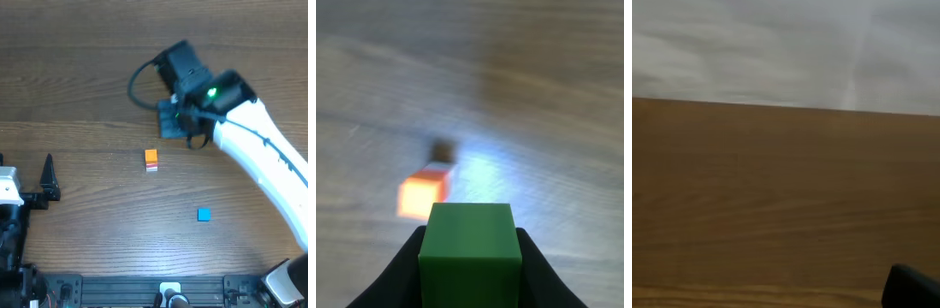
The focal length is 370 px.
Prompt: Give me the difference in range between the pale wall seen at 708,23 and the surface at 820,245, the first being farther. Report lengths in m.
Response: about 0.188 m

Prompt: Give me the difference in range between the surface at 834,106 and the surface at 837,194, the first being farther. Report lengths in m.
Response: about 0.234 m

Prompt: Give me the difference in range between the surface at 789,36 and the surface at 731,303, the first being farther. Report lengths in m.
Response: about 0.312 m

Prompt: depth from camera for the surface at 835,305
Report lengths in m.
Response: about 0.318 m

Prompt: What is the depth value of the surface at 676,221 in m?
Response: about 0.361 m

